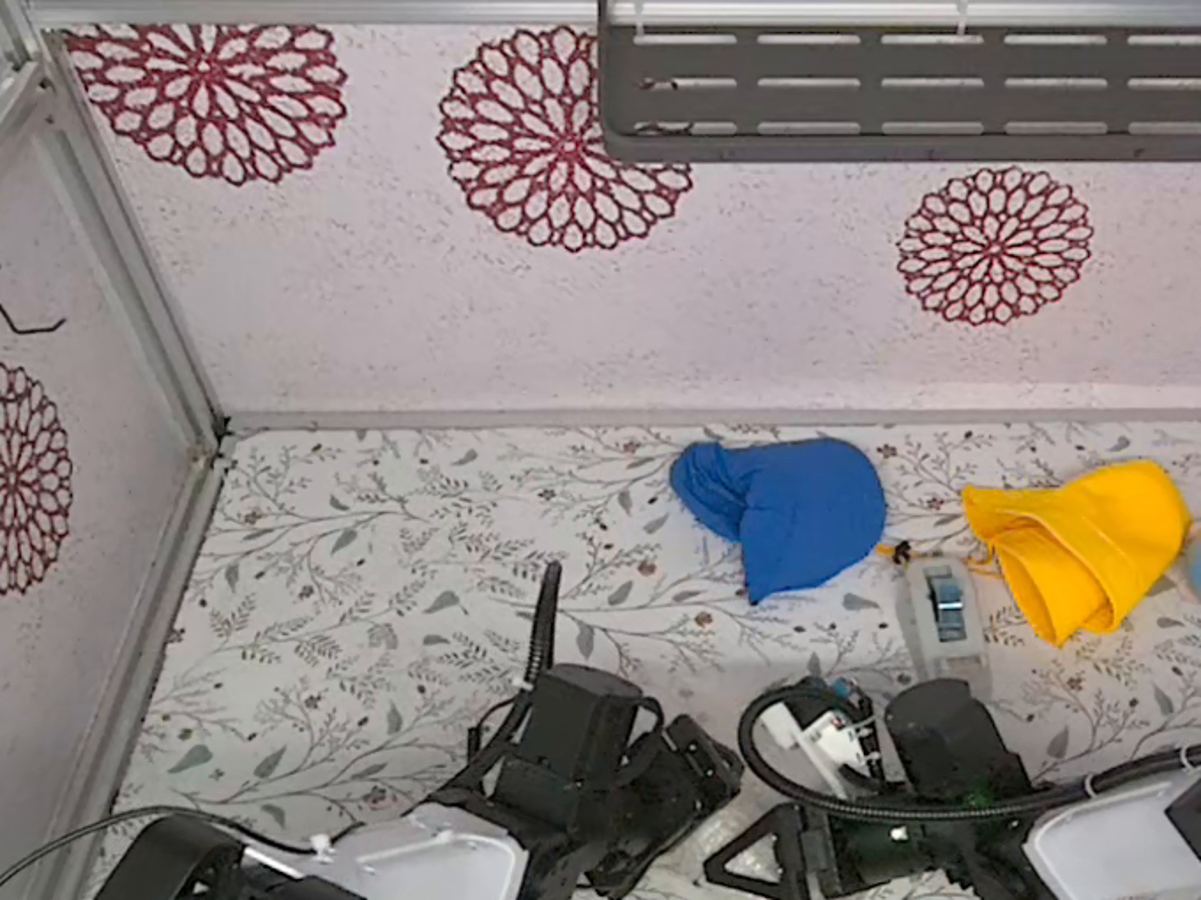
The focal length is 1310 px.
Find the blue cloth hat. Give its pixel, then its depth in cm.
(797, 512), 112.2 cm
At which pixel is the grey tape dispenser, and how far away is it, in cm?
(947, 593), 105.0 cm
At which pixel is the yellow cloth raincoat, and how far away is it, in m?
(1078, 549), 1.045 m
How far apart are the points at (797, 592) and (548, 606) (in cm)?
37.9
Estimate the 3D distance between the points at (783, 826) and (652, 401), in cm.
53.7
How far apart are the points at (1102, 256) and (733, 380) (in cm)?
35.6
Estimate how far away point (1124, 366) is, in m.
1.254
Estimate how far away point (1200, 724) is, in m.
1.035
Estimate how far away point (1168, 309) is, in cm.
119.7
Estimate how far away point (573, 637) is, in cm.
108.3
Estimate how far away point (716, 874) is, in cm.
88.4
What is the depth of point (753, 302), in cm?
119.3
